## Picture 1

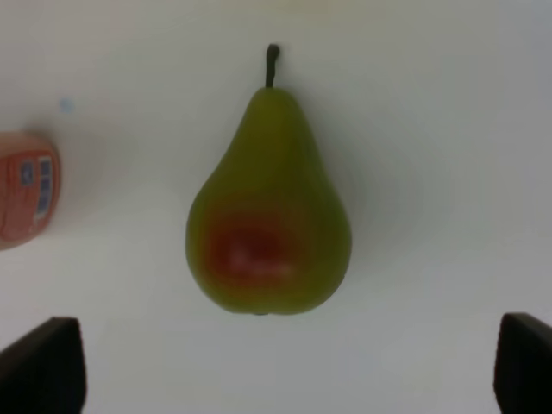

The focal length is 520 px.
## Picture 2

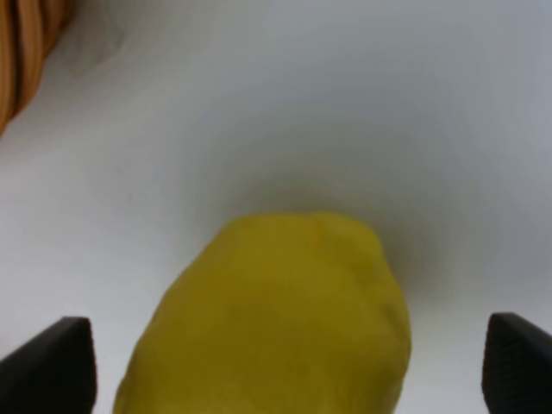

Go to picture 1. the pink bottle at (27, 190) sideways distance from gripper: Left: 11.7 centimetres
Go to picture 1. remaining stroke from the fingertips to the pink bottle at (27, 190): 12.6 centimetres
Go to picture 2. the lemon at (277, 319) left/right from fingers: Left: 0.4 centimetres
